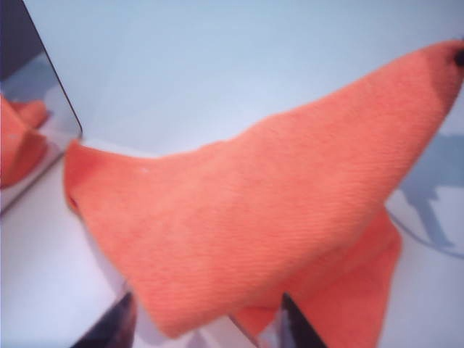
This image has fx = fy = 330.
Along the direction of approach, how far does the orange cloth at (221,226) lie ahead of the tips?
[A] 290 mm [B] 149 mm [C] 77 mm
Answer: [C] 77 mm
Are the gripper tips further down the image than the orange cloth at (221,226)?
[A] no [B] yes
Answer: [B] yes
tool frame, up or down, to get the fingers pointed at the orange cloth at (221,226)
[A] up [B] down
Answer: [B] down
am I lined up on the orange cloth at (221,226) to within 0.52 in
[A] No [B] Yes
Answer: [A] No
